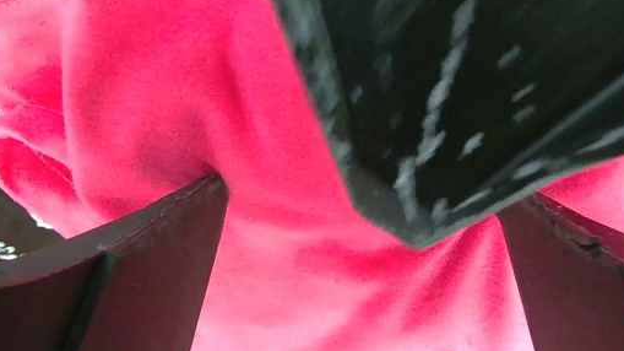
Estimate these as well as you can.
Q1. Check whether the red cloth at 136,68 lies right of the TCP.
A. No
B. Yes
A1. A

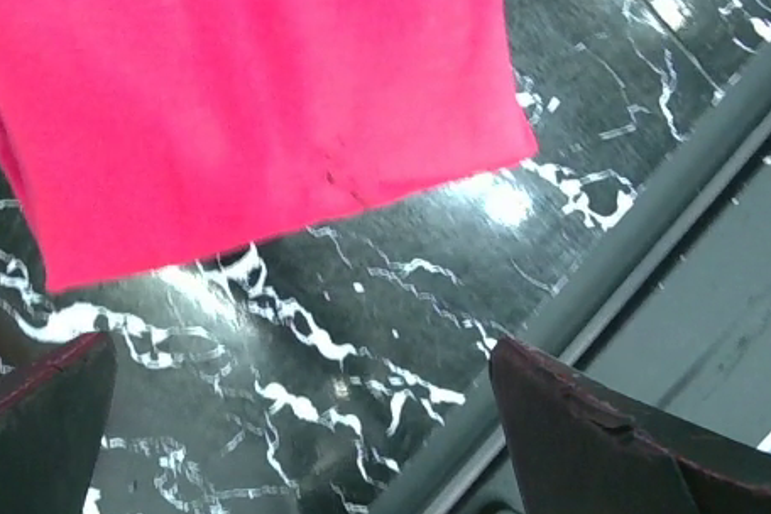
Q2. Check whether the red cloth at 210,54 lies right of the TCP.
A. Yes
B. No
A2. B

